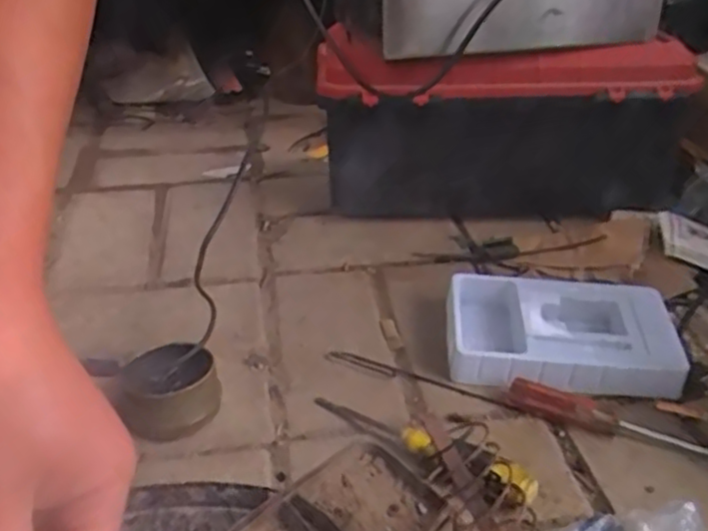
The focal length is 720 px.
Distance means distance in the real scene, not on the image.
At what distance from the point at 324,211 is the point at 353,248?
7.0cm

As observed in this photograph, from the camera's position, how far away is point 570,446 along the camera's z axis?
1.645 feet

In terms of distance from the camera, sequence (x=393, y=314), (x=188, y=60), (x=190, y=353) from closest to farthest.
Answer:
(x=190, y=353) < (x=393, y=314) < (x=188, y=60)

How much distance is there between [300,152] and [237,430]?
0.465 metres

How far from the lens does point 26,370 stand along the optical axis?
0.258 meters

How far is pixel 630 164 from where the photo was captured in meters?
0.728

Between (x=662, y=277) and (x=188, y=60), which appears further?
(x=188, y=60)

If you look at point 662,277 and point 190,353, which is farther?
point 662,277

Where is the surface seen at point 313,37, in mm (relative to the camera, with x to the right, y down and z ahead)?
(-60, -335, 1044)

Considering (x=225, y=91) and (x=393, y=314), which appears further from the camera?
(x=225, y=91)

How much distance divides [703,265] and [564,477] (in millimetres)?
290

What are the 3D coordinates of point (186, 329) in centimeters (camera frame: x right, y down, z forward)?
(-14.1, 5.4, 61.0)

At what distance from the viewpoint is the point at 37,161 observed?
0.926 ft

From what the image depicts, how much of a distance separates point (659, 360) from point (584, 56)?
30.1 centimetres

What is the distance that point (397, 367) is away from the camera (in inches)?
22.28

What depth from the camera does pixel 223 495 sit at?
0.374 m

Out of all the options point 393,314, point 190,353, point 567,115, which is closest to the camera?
point 190,353

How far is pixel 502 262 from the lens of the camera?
2.203 feet

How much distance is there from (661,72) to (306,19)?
0.557m

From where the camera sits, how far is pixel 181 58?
1000 mm

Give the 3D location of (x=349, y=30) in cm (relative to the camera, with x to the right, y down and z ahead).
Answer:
(-0.5, -24.1, 72.8)

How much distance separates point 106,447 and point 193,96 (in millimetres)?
794

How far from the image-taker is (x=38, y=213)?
27.9cm
